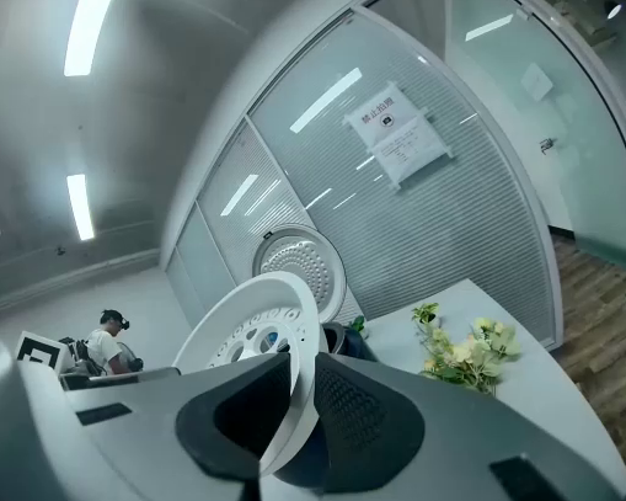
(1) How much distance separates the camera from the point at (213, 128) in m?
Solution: roughly 1.340 m
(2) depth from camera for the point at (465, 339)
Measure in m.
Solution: roughly 0.353 m
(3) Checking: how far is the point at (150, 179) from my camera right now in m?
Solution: roughly 2.070 m
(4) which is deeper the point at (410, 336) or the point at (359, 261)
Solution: the point at (359, 261)
